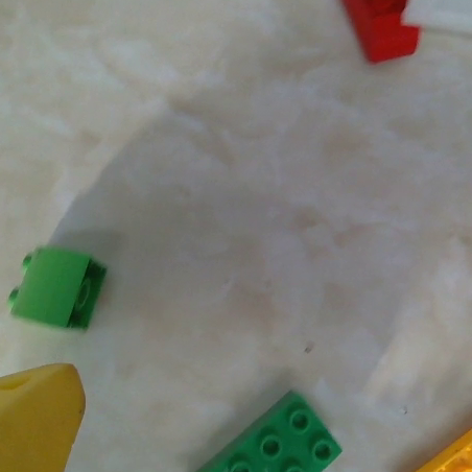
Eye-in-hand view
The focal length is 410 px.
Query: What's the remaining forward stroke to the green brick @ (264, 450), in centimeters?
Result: 4.9 centimeters
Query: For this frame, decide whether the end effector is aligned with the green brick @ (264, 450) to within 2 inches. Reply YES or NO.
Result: NO
